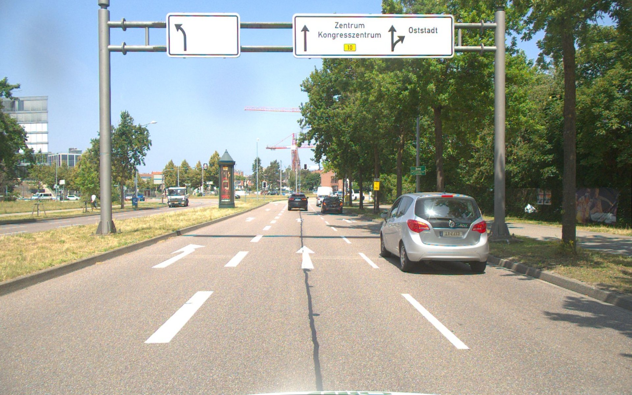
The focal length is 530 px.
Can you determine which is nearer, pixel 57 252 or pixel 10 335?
pixel 10 335

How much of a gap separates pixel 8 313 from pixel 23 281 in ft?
6.18

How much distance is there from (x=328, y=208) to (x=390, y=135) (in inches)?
512

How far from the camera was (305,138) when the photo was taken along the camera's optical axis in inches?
1754

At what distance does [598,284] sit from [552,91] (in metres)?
23.0

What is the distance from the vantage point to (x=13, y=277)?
27.5 feet

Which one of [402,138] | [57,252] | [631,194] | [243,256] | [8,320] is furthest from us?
[402,138]

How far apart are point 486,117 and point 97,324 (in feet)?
61.2

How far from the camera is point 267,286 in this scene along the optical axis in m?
8.85

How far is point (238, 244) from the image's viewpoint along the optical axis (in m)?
16.4

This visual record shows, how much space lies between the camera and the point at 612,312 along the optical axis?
7.17 m

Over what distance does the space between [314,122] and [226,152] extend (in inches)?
559

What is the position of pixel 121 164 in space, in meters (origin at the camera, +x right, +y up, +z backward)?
(-22.59, 3.27, -60.20)

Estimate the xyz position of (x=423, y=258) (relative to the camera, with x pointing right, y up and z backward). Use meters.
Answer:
(1.90, -1.14, -9.90)

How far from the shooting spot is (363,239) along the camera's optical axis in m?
18.4

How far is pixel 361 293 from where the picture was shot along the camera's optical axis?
8.23m

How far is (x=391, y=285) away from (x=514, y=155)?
25974 millimetres

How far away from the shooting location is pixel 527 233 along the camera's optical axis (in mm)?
19082

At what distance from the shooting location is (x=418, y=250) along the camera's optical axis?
10.0 m

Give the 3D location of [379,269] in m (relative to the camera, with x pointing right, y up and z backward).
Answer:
(1.23, -1.50, -11.13)

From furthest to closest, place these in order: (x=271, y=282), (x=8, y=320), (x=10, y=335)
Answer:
(x=271, y=282), (x=8, y=320), (x=10, y=335)

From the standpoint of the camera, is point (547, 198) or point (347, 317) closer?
point (347, 317)

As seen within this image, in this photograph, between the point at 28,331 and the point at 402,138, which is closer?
the point at 28,331
